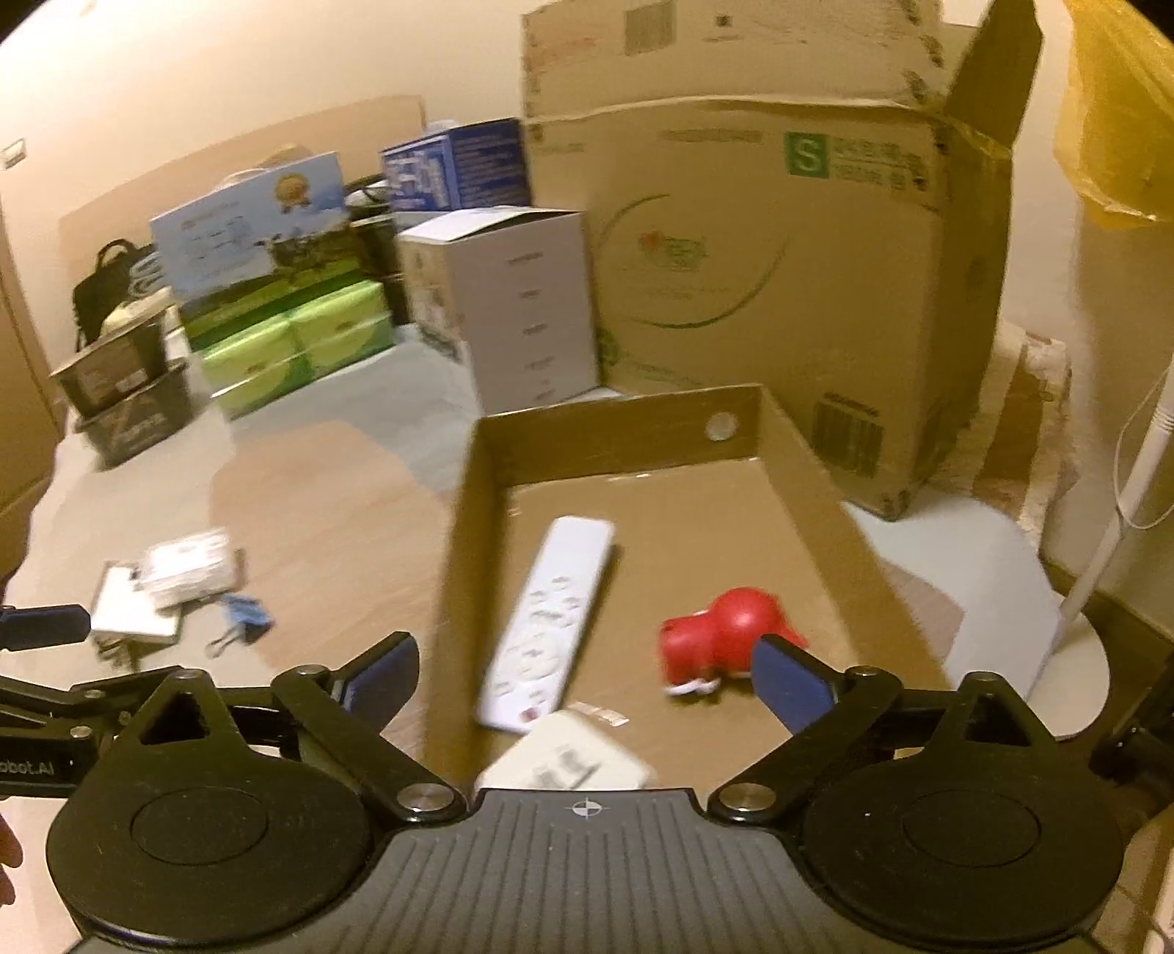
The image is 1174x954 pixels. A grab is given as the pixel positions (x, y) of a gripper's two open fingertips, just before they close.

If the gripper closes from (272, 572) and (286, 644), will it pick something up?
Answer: No

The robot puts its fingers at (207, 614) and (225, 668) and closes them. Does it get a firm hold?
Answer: No

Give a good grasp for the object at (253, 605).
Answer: [[244, 586], [258, 657]]

